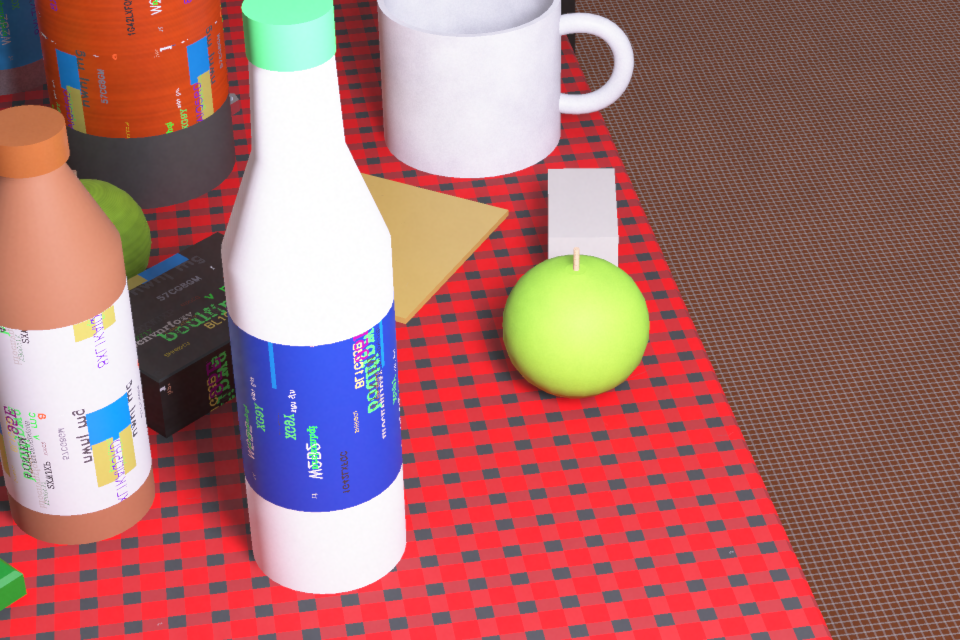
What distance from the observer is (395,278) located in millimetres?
970

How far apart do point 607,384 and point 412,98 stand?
0.227 meters

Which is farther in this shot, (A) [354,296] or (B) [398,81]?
(B) [398,81]

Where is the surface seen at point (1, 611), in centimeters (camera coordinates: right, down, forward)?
(-18.0, 11.0, 79.3)

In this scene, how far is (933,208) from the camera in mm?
2643

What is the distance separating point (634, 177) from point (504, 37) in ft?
5.649

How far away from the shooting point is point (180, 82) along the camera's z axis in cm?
100.1

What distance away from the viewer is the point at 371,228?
2.393 feet

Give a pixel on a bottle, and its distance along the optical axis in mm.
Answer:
(65, 347), 772 mm

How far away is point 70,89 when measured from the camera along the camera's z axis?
1002 millimetres

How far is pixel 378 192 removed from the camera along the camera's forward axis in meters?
1.033

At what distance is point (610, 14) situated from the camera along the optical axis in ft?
10.197

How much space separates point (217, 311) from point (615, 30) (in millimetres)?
267

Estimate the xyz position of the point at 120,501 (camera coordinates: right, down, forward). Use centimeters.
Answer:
(-14.0, 7.1, 82.1)

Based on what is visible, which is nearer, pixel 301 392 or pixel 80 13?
pixel 301 392

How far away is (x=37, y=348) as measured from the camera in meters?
0.770

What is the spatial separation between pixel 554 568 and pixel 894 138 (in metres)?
2.077

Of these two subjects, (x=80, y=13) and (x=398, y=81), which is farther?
(x=398, y=81)
